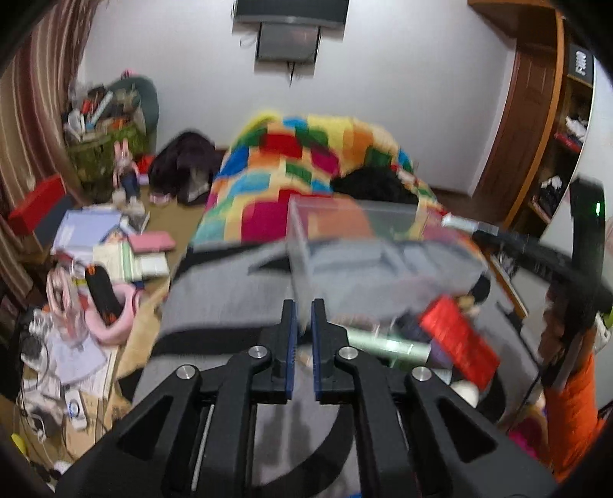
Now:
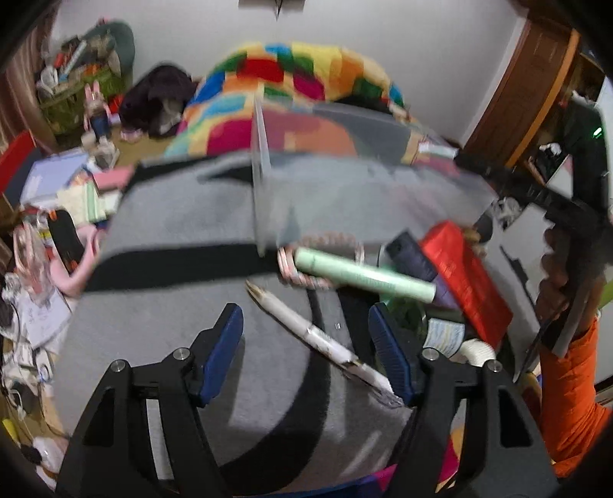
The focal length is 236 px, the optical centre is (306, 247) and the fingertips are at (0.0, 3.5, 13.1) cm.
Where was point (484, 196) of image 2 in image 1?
[480, 265]
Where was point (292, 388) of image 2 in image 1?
[321, 435]
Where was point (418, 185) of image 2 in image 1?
[423, 261]
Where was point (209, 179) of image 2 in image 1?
[257, 269]
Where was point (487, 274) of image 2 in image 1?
[476, 332]
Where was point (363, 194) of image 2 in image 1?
[378, 275]
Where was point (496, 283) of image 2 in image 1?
[485, 338]
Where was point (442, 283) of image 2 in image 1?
[437, 344]
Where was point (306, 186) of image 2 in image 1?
[334, 274]
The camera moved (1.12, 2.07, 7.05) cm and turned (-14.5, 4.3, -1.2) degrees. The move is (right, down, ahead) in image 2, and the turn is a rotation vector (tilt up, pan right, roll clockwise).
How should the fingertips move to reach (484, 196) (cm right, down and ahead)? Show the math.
Same point in image 1: (480, 265)
Lens distortion: too large to triangulate
Depth ≈ 19.3 cm
Right of the camera ≈ 18.8 cm
Down from the camera ≈ -5.4 cm
From the fingertips = (right, down, depth) − fingertips = (18.8, -5.4, 19.3) − (0.0, 3.5, 13.1) = (18.8, -8.9, 6.2) cm
Would closing now pinch that exact spot? no
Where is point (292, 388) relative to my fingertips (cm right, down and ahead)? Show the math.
Same point in image 1: (321, 435)
Lens distortion: too large to triangulate
Depth ≈ 12.5 cm
Right of the camera ≈ -0.9 cm
Down from the camera ≈ 8.6 cm
From the fingertips = (right, down, depth) − fingertips = (-0.9, 8.6, 12.5) − (0.0, 3.5, 13.1) = (-0.9, 5.1, -0.6) cm
Would closing now pinch that exact spot? no
